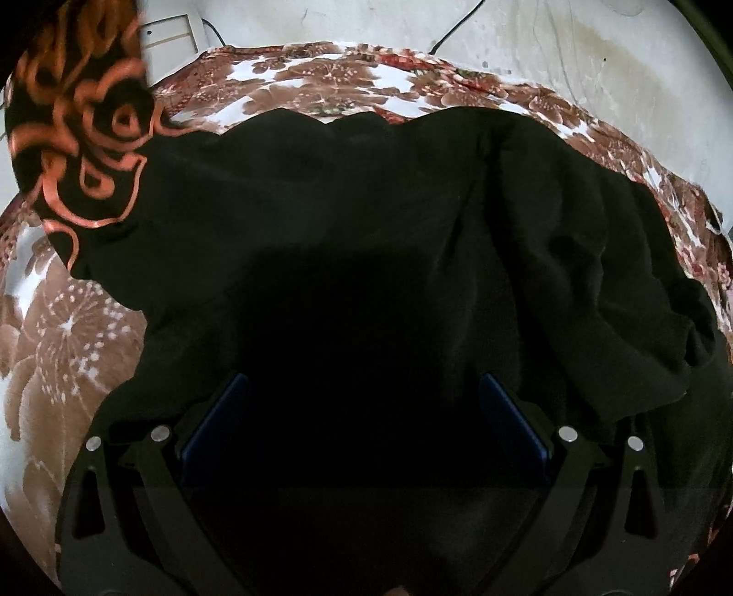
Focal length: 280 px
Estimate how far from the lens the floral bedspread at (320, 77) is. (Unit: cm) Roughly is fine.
41 cm
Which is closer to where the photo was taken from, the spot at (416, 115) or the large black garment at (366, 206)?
The large black garment at (366, 206)
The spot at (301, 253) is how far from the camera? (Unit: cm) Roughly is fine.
14 cm
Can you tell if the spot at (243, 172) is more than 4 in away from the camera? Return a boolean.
True
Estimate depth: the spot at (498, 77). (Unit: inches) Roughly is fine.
19 in
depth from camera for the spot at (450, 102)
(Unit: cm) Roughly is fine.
39 cm
